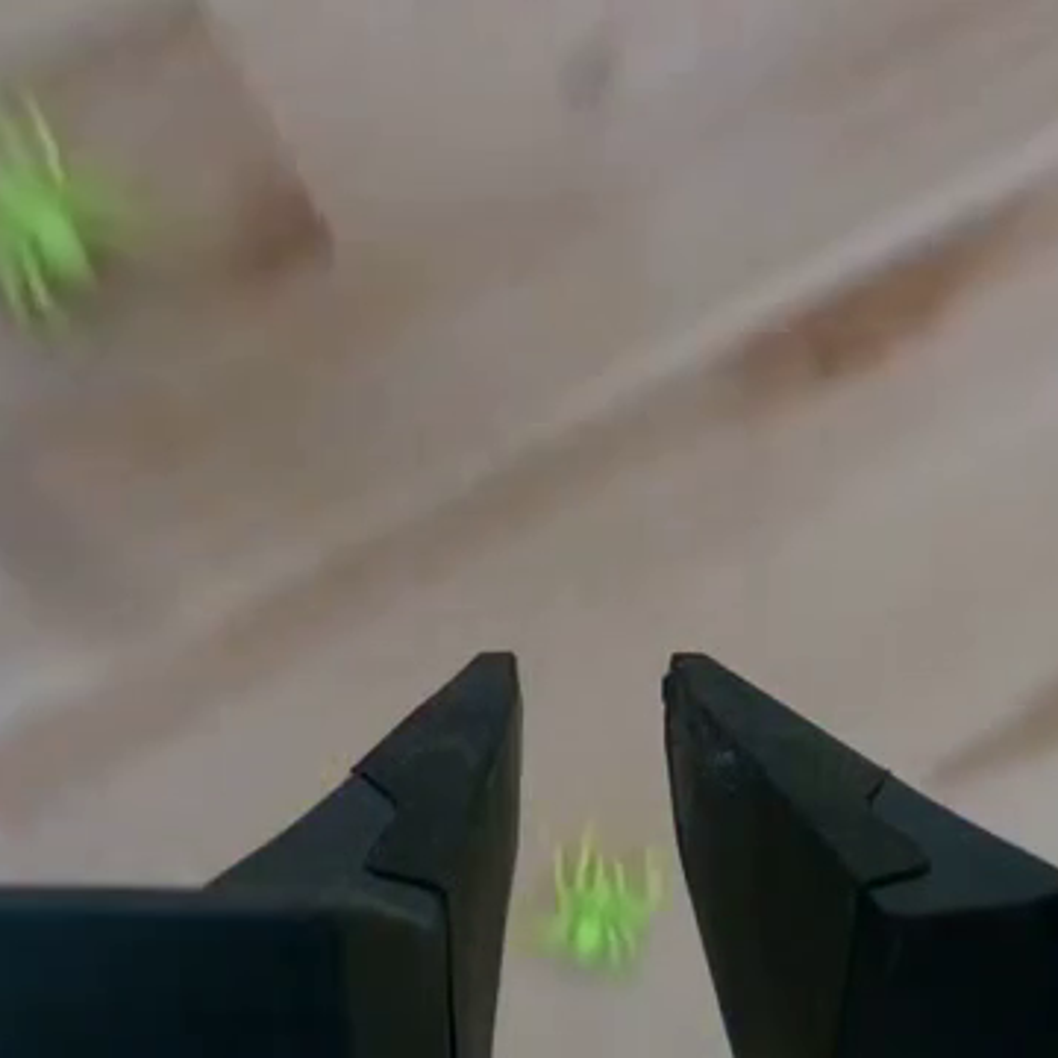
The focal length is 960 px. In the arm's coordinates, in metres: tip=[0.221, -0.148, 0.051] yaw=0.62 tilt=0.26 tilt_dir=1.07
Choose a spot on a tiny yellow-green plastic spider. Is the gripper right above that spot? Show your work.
Tiny yellow-green plastic spider: at (27, 221)
Where the gripper would land: (488, 561)
Error right in the image: about -0.070 m
Error up in the image: about 0.057 m
Image right, in the arm's axes = (cos(yaw), sin(yaw)) = (cos(0.62), sin(0.62)) = (0.814, 0.581)
Image up, in the arm's axes = (-sin(yaw), cos(yaw)) = (-0.581, 0.814)
Move = error right * image right + error up * image up = -0.070 * (0.814, 0.581) + 0.057 * (-0.581, 0.814) = (-0.090, 0.006) m
New position = tip + move = (0.221, -0.148) + (-0.090, 0.006) = (0.131, -0.142) m
Length of the move = sqrt((-0.090)^2 + 0.006^2) = 0.090 m
Lined up (within 0.02 m)? 0.090 >= 0.02, so no
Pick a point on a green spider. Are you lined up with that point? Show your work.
Green spider: at (598, 927)
Where the gripper would land: (488, 561)
Error right in the image: about 0.022 m
Error up in the image: about -0.080 m
Image right, in the arm's axes = (cos(yaw), sin(yaw)) = (cos(0.62), sin(0.62)) = (0.814, 0.581)
Image up, in the arm's axes = (-sin(yaw), cos(yaw)) = (-0.581, 0.814)
Move = error right * image right + error up * image up = 0.022 * (0.814, 0.581) + (-0.080) * (-0.581, 0.814) = (0.064, -0.052) m
New position = tip + move = (0.221, -0.148) + (0.064, -0.052) = (0.285, -0.200) m
Length of the move = sqrt(0.064^2 + (-0.052)^2) = 0.082 m
Lined up (within 0.02 m)? 0.082 >= 0.02, so no
